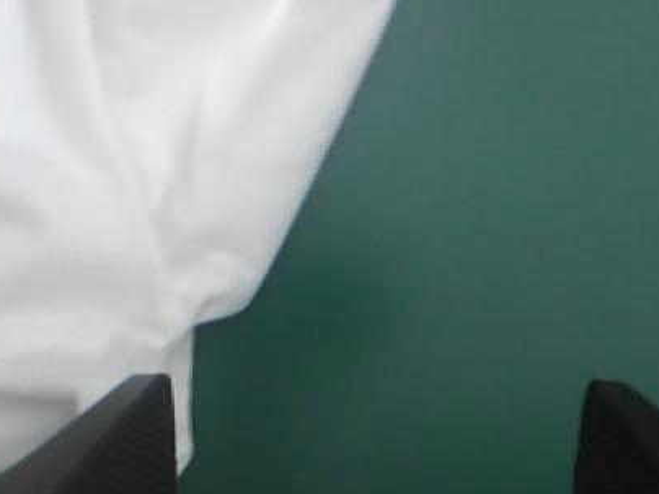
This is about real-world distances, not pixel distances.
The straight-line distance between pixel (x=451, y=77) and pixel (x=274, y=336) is 9 centimeters.
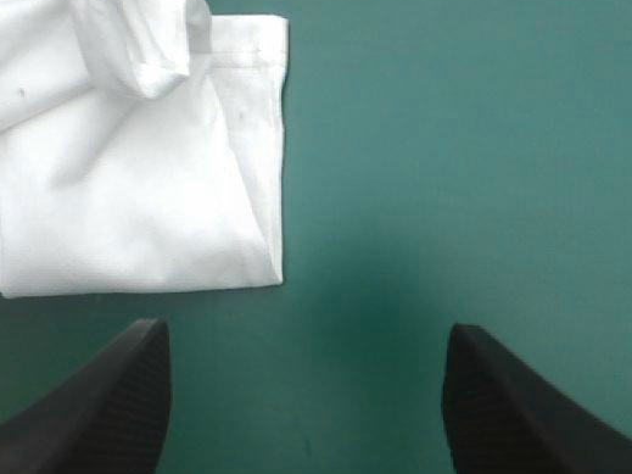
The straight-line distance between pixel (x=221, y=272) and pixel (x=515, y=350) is 13 centimeters.
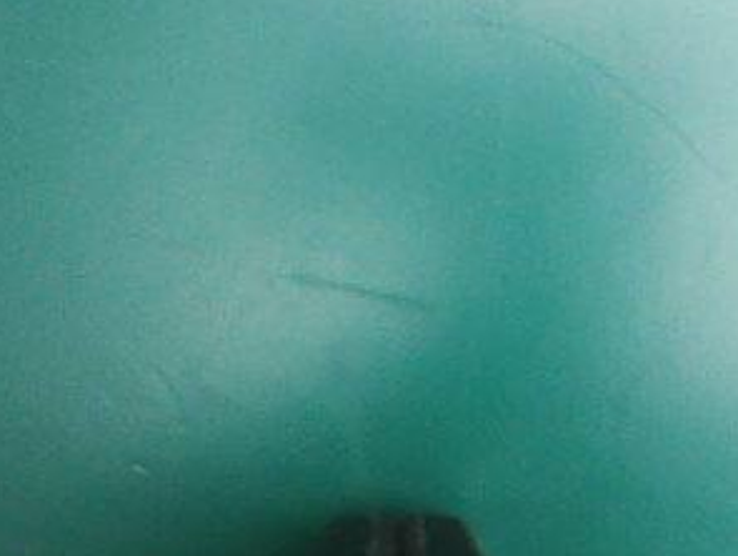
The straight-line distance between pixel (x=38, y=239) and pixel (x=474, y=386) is 4 centimeters.
